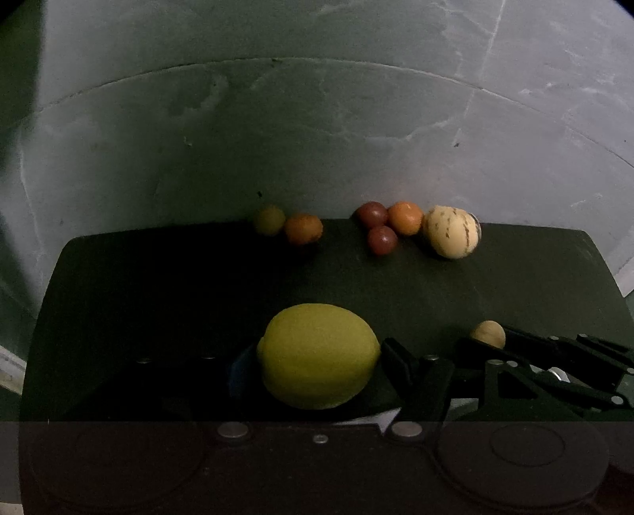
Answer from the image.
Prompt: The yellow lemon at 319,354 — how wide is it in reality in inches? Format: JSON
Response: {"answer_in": 2.1}

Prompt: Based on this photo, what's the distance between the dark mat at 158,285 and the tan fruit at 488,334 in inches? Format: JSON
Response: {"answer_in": 9.2}

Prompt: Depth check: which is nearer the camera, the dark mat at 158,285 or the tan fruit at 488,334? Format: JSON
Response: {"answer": "tan fruit"}

